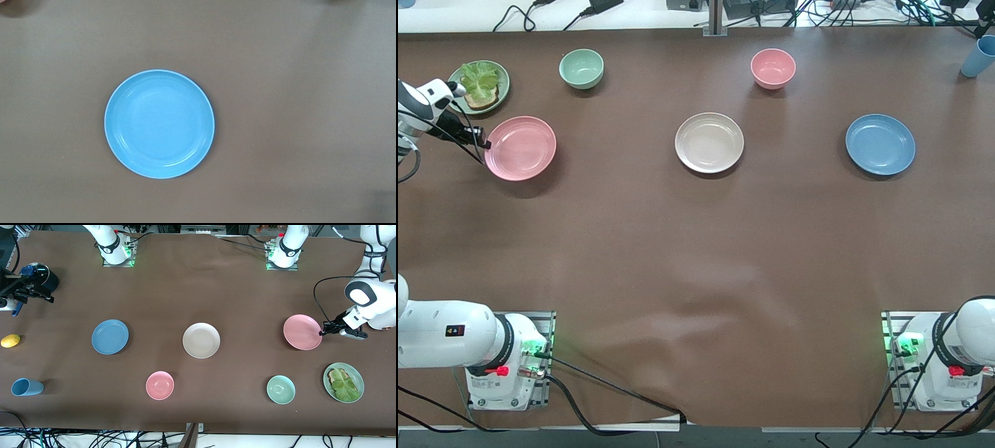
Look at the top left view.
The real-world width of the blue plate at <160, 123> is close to 0.21 metres.
